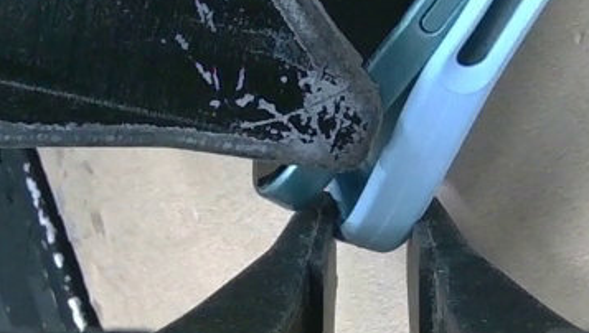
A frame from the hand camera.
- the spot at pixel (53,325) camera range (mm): 268
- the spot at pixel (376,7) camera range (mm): 118
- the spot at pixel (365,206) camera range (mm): 119
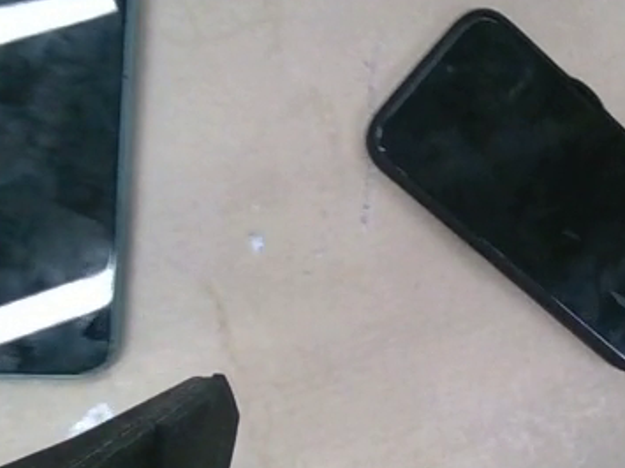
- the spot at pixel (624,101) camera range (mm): 296
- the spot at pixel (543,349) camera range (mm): 292
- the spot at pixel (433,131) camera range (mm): 280
